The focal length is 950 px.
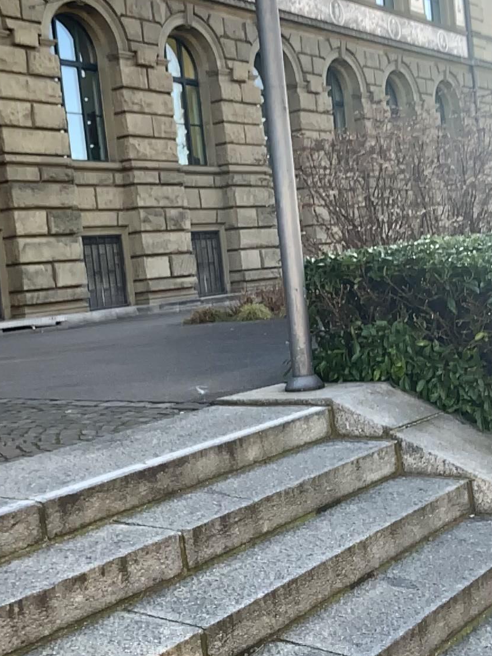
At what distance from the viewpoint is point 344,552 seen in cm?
325

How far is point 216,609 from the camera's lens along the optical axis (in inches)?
110

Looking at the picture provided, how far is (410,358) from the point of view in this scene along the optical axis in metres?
4.79

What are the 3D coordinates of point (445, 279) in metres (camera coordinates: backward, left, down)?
(-4.70, -1.00, -0.24)

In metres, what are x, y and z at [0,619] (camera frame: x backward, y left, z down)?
(-2.57, 0.65, 0.78)

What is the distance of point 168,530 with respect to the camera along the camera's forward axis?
3.13m

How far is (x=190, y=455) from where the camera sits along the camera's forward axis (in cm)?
368

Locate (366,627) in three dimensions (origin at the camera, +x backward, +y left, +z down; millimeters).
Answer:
(-2897, -365, 905)

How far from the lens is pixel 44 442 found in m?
4.09

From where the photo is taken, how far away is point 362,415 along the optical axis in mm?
4425

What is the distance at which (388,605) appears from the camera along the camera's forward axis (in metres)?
3.04

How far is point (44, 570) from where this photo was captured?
2.75 metres
